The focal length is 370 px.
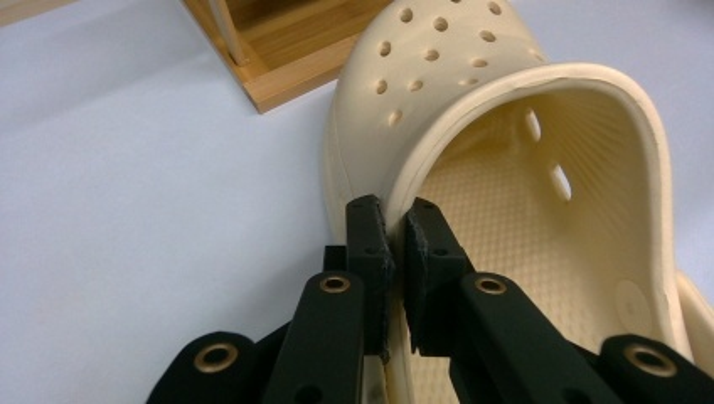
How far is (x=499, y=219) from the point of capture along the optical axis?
0.602 ft

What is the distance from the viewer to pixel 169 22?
270 millimetres

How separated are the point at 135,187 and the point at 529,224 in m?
0.210

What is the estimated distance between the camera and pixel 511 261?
0.573 feet

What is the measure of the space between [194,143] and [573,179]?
202 millimetres

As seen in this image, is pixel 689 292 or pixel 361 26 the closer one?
pixel 689 292

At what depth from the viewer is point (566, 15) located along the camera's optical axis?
0.877 ft

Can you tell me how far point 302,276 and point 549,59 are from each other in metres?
0.216

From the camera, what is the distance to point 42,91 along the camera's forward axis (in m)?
0.241

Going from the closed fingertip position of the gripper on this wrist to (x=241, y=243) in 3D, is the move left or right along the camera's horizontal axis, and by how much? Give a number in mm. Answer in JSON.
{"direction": "left", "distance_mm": 68}

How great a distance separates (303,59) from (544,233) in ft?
0.568

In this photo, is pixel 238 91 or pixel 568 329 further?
pixel 238 91

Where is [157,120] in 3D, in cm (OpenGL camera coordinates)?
(-12.4, 5.1, -22.5)

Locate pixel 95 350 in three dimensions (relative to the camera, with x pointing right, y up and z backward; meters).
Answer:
(-0.117, -0.067, -0.162)

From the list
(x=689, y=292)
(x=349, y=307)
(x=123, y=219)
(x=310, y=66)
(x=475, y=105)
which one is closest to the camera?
(x=349, y=307)

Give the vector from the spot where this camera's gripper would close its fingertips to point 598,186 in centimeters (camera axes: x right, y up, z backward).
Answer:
(8.9, 1.4, -3.4)

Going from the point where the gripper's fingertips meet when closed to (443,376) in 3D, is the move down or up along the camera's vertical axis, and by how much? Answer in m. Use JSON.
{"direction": "down", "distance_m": 0.064}

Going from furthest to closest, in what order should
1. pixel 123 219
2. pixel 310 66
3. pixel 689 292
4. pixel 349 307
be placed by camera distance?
pixel 310 66 → pixel 123 219 → pixel 689 292 → pixel 349 307

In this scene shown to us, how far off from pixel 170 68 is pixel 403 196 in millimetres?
223

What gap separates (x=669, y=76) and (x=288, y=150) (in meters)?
0.246

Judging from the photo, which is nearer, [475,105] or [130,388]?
[475,105]

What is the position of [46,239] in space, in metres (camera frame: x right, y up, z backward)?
(-0.162, -0.020, -0.189)

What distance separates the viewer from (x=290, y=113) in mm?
224

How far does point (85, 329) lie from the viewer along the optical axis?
167mm

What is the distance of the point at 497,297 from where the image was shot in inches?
2.65

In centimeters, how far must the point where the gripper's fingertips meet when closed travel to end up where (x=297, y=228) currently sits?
8.5

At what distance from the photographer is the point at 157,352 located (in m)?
0.161
